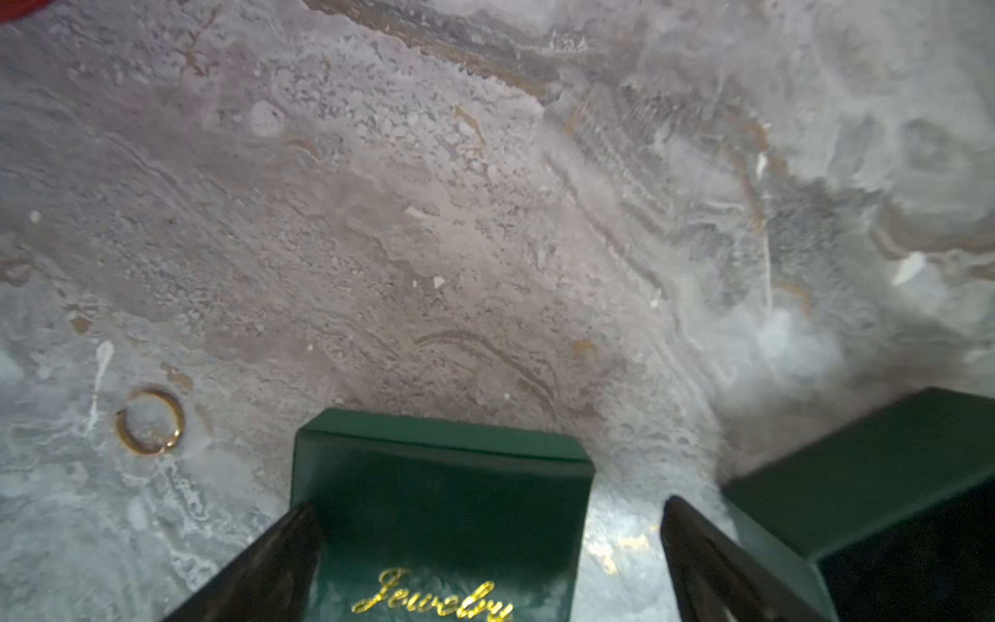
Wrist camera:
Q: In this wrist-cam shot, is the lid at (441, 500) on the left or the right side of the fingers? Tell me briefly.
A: To reach the lid at (441, 500), the hand has to go left.
